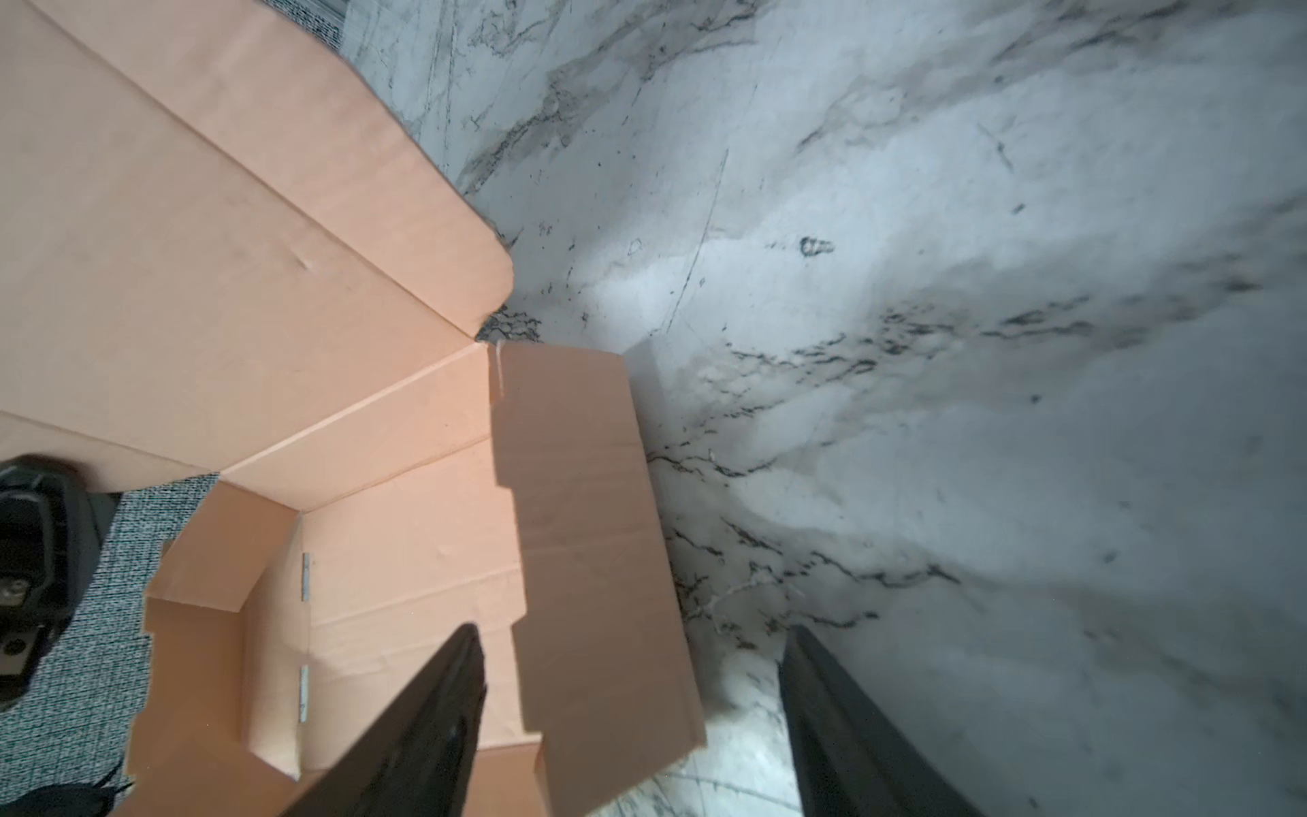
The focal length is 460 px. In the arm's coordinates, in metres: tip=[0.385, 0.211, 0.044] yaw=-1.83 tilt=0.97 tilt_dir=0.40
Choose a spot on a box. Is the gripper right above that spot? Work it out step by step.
Box: at (256, 279)
Going straight down, the gripper lands at: (720, 631)
Error right in the picture ≈ -0.060 m
Error up in the picture ≈ 0.074 m
Picture right, in the arm's axes = (cos(yaw), sin(yaw)) = (cos(-1.83), sin(-1.83)) = (-0.256, -0.967)
Picture up, in the arm's axes = (-sin(yaw), cos(yaw)) = (0.967, -0.256)
Move = error right * picture right + error up * picture up = -0.060 * (-0.256, -0.967) + 0.074 * (0.967, -0.256) = (0.087, 0.039) m
New position = tip + move = (0.385, 0.211) + (0.087, 0.039) = (0.472, 0.250) m
Distance to move = sqrt(0.087^2 + 0.039^2) = 0.095 m
Lined up (within 0.02 m)? 0.095 >= 0.02, so no
